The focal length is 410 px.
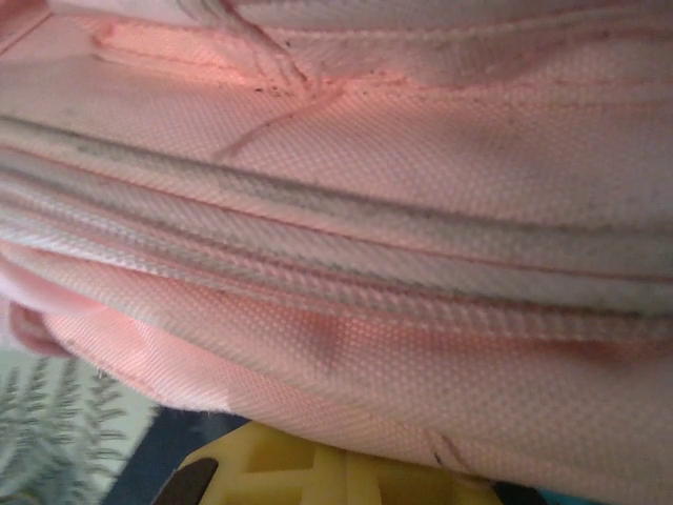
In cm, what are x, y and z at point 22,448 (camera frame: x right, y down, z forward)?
(-14.3, 8.9, 18.3)

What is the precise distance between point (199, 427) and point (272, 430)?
0.093 metres

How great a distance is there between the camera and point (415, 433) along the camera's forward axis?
0.073 metres

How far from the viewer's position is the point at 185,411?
0.501ft

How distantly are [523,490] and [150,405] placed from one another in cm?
15.9

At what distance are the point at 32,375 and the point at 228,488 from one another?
7.53 inches

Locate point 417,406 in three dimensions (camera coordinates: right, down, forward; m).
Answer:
(0.013, 0.026, 0.070)

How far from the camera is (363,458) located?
0.205ft

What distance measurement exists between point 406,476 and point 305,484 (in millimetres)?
14

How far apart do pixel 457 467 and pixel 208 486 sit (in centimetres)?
3.5

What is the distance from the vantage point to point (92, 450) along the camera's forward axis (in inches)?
6.79

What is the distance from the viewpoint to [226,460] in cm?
6.3

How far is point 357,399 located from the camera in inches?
2.82

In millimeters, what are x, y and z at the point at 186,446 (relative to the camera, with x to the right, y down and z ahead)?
(-55, 70, 146)

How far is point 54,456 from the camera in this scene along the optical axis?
0.581 feet

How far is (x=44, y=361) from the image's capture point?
0.634 feet

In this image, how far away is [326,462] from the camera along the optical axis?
62mm
